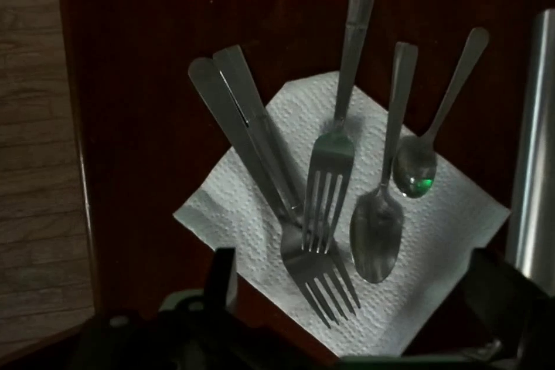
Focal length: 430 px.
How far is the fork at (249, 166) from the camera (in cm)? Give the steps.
Actual size ≈ 18.7 cm
Opposite edges: (188, 70), (346, 317)
Size in the image = √((346 - 188)² + (317 - 70)²) = 293 px
Depth = focal length × actual size / size in the image = 430 × 18.7 / 293 = 27.4 cm
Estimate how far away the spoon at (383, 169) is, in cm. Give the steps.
Actual size ≈ 16.0 cm
Opposite edges: (368, 281), (402, 43)
Size in the image = √((402 - 368)² + (281 - 43)²) = 240 px
Depth = focal length × actual size / size in the image = 430 × 16.0 / 240 = 28.7 cm
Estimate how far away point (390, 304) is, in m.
0.27
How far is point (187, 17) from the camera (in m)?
0.28
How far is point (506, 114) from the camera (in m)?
0.29
